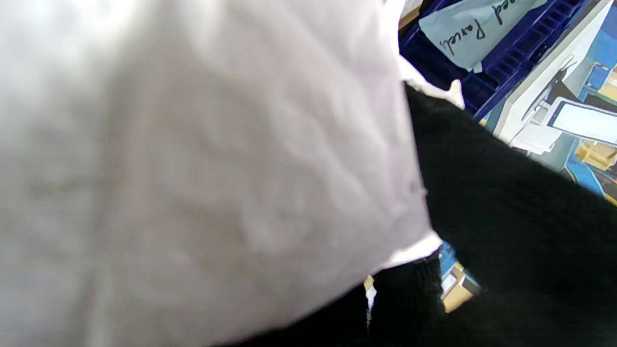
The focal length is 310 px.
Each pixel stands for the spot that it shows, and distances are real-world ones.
- the spot at (562, 49) to the spot at (408, 40) dist: 52.4 cm.
- the spot at (562, 132) z-depth: 61.2 cm.
- deeper of the spot at (455, 43) and the spot at (547, 141): The spot at (547, 141).
- camera range to the spot at (552, 77): 67.1 cm.
- the spot at (408, 40) observed depth: 40.9 cm.
- true distance the spot at (601, 17) to the spot at (547, 141): 36.9 cm.
- real distance the spot at (455, 43) to the spot at (552, 77): 43.6 cm.
